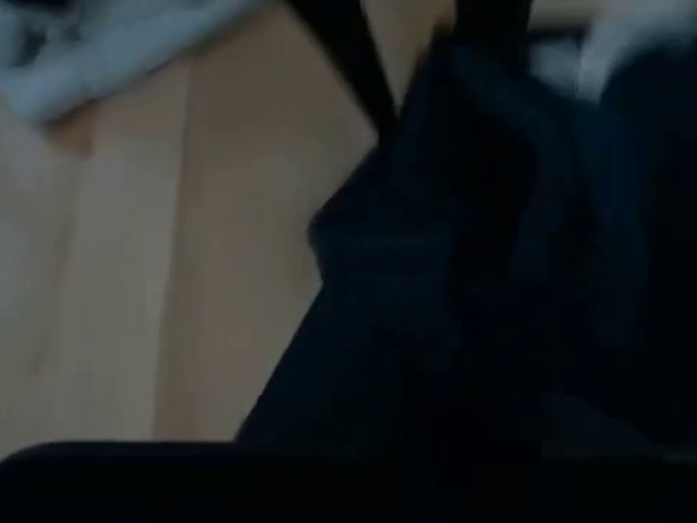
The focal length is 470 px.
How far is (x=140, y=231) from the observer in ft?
0.622

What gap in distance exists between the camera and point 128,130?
0.724 ft

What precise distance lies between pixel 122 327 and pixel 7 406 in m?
0.046

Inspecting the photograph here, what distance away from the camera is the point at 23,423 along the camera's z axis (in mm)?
162

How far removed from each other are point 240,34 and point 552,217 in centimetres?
18.0

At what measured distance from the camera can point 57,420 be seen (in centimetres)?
15.9

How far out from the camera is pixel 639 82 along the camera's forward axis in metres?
0.162

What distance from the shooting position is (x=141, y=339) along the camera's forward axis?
166 millimetres

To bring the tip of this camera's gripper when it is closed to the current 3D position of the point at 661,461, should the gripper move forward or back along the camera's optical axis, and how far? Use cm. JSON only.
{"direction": "back", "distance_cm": 7.0}

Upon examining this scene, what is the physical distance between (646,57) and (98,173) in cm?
22.8

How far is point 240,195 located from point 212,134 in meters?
0.039

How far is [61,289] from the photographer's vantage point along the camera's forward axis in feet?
0.610

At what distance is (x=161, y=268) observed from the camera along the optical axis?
178mm

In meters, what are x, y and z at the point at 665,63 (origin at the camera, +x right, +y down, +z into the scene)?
(0.116, -0.073, 0.163)

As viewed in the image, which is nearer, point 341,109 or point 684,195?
point 684,195

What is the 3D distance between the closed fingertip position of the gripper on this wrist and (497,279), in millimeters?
38

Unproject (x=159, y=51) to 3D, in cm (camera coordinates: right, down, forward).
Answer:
(-9.0, -10.0, 22.9)

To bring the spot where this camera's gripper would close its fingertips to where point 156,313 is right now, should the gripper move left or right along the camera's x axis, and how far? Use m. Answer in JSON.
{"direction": "left", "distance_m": 0.085}

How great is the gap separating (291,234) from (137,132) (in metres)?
0.101

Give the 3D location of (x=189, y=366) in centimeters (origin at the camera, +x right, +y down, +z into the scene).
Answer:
(-5.2, 3.4, 15.6)

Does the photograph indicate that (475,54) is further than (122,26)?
No

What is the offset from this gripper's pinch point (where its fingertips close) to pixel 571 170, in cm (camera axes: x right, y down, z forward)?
(5.2, -4.7, 3.4)

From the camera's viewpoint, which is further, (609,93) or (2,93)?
(2,93)

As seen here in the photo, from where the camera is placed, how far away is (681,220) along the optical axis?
137mm

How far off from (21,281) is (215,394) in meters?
0.104
